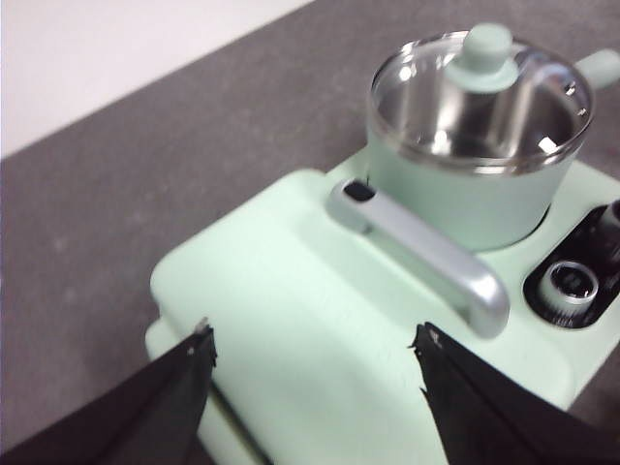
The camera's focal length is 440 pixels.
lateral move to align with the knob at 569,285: right by 6.5 inches
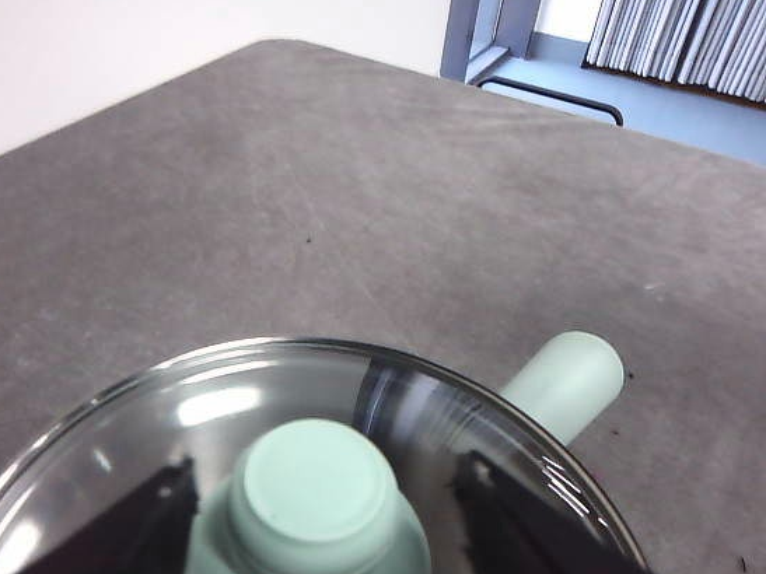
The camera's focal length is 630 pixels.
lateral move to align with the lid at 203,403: left by 1.5 inches
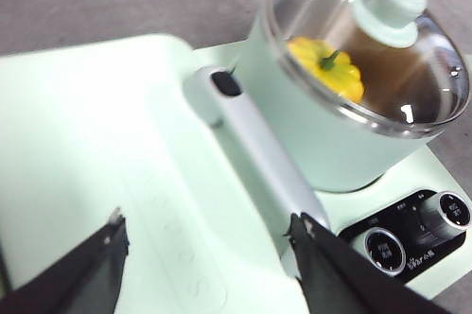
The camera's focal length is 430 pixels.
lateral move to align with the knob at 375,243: right by 4.3 inches
